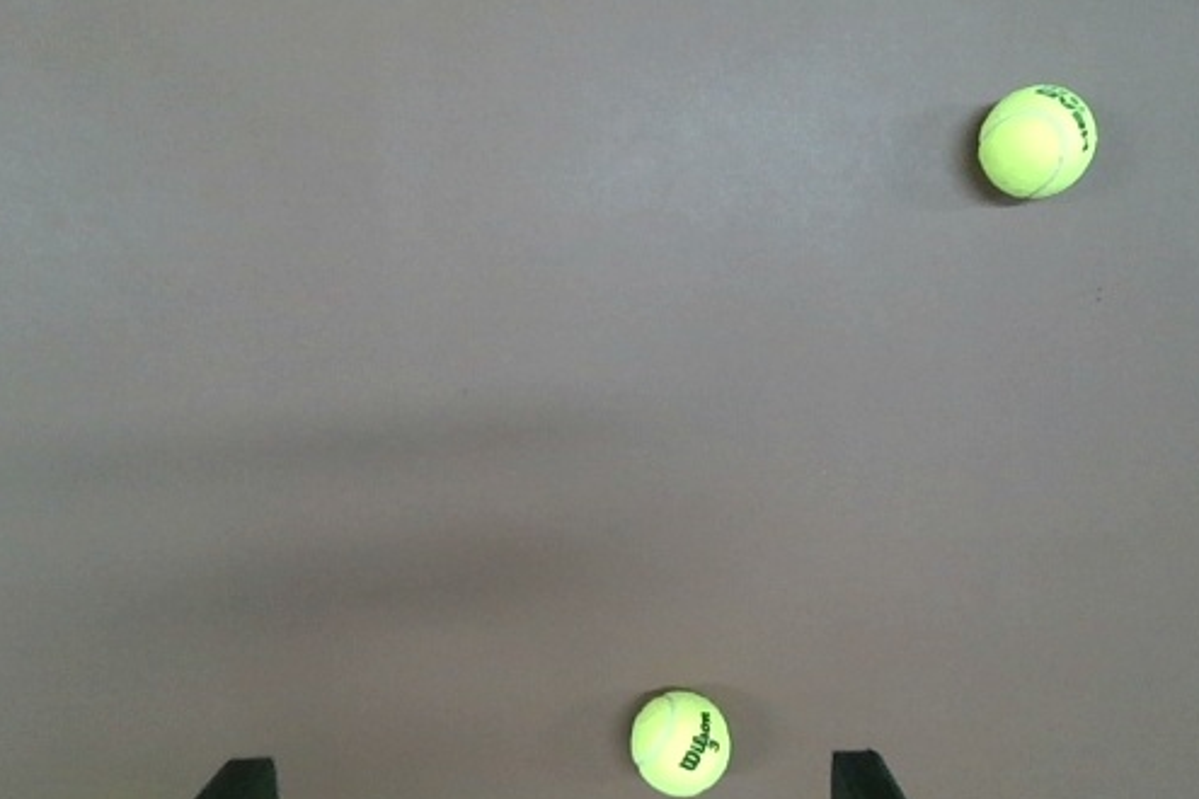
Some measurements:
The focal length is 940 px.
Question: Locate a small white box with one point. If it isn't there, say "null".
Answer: null

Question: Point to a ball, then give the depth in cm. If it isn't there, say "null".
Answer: (677, 742), 62 cm

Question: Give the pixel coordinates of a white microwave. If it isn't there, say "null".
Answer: null

